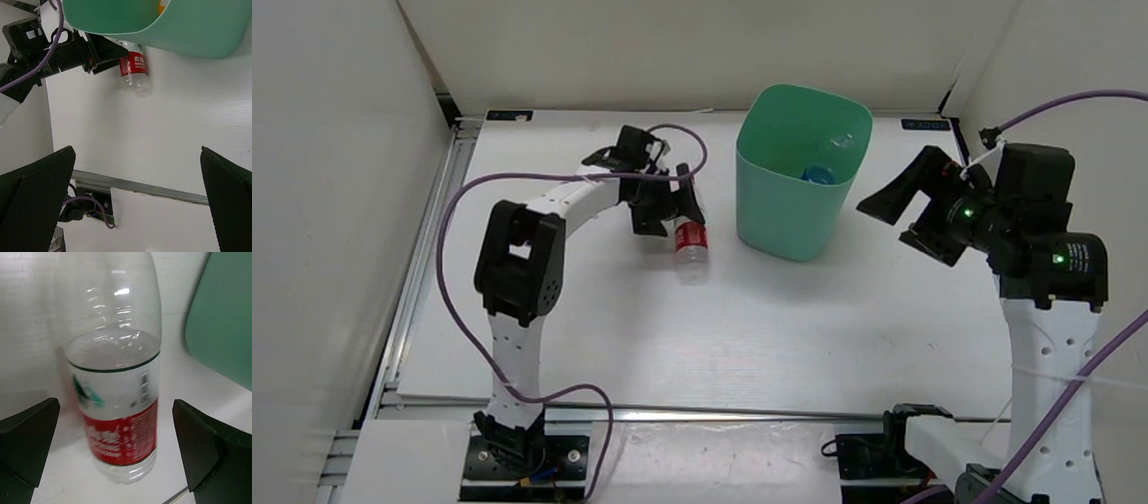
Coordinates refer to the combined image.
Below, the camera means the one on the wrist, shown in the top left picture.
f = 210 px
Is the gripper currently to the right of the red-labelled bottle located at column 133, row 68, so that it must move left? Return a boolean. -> True
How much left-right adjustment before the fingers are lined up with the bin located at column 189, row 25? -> 2.2 inches to the right.
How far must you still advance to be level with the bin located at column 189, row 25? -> Approximately 6.7 inches.
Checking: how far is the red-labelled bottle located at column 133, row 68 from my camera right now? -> Approximately 20.4 inches.
